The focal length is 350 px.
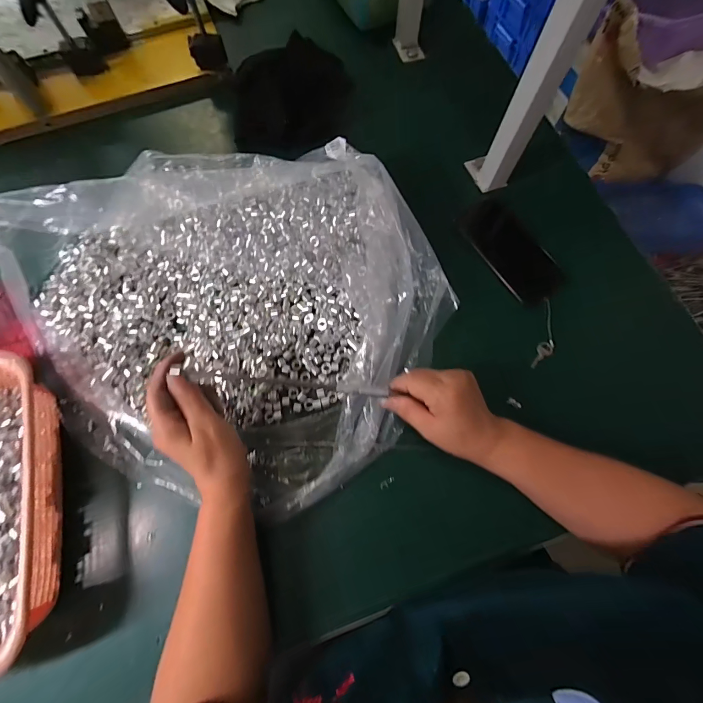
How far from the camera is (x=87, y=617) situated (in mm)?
354

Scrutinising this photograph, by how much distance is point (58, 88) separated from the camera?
1.832 ft

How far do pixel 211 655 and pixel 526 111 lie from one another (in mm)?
608

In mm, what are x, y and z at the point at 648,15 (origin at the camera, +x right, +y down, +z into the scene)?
(770, -870, 917)

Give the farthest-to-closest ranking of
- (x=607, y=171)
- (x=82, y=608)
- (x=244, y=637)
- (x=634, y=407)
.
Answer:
(x=607, y=171) → (x=634, y=407) → (x=82, y=608) → (x=244, y=637)

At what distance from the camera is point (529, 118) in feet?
1.320

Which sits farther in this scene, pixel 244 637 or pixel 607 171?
pixel 607 171

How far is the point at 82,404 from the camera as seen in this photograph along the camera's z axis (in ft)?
1.351

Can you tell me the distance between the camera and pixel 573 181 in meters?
0.525

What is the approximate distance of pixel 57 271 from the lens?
18.05 inches

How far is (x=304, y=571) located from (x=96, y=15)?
82.7 centimetres

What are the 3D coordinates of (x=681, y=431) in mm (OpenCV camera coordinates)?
(438, 106, 470)

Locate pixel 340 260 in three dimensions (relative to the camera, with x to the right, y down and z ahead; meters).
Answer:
(-0.014, -0.117, 0.454)

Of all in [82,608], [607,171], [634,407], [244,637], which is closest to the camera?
[244,637]

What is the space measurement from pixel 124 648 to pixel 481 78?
0.922 meters

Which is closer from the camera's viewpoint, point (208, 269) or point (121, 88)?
point (208, 269)

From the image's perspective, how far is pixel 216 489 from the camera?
0.317 meters

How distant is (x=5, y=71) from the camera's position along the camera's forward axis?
0.484m

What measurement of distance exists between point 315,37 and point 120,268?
0.509 meters

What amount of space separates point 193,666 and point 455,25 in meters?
0.931

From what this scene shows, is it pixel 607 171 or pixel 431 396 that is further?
pixel 607 171

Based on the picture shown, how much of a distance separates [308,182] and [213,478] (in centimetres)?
39.2

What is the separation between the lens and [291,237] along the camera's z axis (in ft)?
1.492
